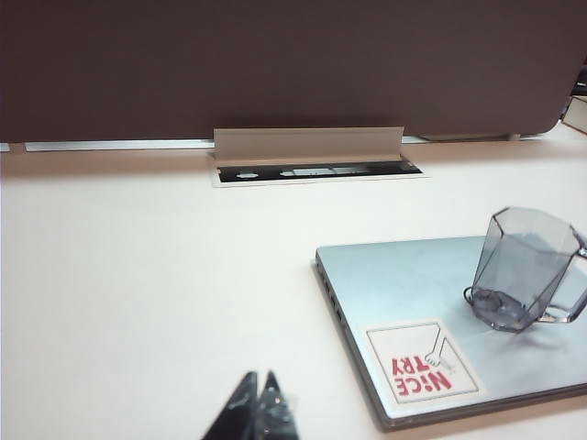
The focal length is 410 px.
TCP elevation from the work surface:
23.8 cm
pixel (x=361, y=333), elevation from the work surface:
2.1 cm
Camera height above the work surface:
32.1 cm
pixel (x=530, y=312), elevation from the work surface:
4.2 cm
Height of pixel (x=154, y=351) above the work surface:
0.0 cm
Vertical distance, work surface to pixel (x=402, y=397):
2.1 cm
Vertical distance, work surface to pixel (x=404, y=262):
2.1 cm
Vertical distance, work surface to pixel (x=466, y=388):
2.0 cm
